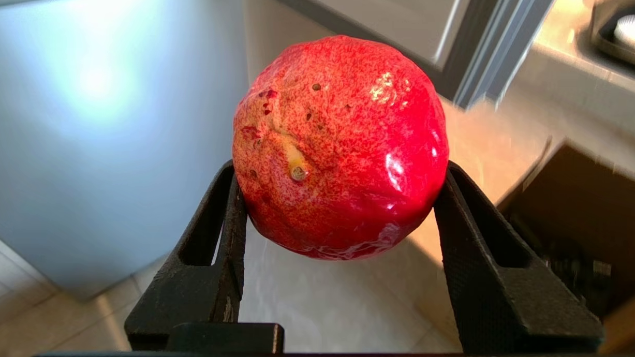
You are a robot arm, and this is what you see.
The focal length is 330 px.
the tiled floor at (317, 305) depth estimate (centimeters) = 101.5
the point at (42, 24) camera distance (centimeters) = 51.6
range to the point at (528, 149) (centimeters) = 155.7
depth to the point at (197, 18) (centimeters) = 66.9
